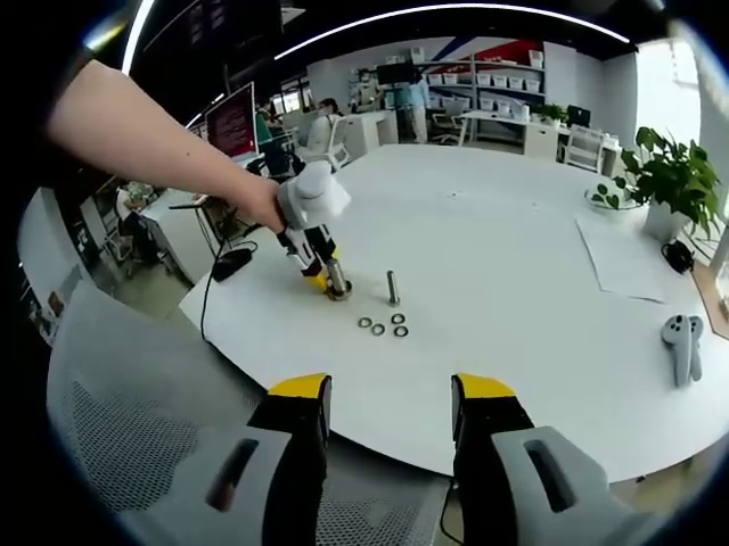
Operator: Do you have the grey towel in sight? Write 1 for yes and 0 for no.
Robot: 0
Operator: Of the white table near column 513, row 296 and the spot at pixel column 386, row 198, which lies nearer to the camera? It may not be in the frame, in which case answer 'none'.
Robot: The white table near column 513, row 296
